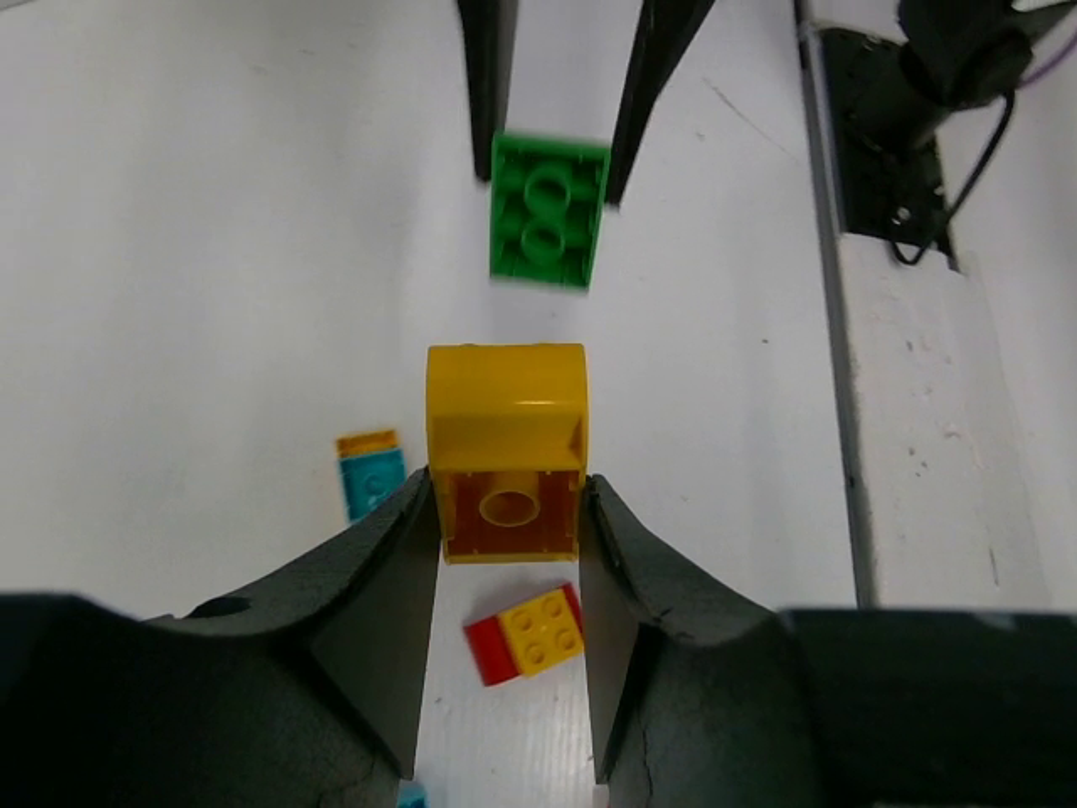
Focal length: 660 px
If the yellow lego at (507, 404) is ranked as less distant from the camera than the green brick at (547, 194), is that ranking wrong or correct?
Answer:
Correct
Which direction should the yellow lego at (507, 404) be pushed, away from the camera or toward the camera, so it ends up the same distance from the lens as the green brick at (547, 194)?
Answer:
Away from the camera
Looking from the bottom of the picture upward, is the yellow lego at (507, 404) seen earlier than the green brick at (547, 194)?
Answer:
Yes
